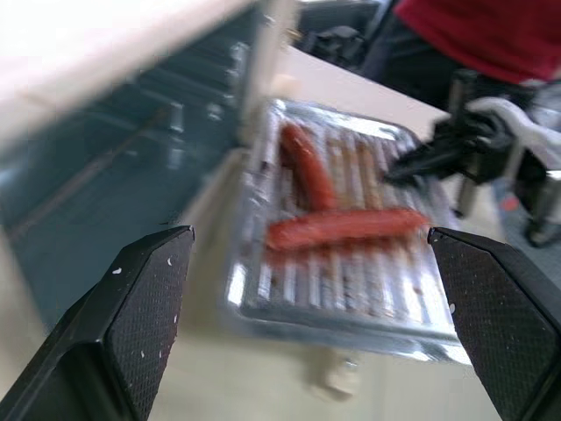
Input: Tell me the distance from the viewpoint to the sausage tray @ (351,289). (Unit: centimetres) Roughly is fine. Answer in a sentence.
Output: The camera is separated from the sausage tray @ (351,289) by 19 cm.
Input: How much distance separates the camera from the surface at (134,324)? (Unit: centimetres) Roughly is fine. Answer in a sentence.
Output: Relative to the camera, the surface at (134,324) sits at a depth of 6 cm.
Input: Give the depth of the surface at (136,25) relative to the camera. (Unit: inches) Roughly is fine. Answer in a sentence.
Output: The estimated depth of the surface at (136,25) from the camera is 4 in.
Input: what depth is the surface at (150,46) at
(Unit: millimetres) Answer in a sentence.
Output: The surface at (150,46) appears at a camera distance of 110 mm.
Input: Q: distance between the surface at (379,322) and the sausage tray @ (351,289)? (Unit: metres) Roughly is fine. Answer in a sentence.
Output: The vector from the surface at (379,322) to the sausage tray @ (351,289) has a length of 0.02 m.
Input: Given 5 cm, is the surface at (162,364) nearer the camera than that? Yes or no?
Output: no
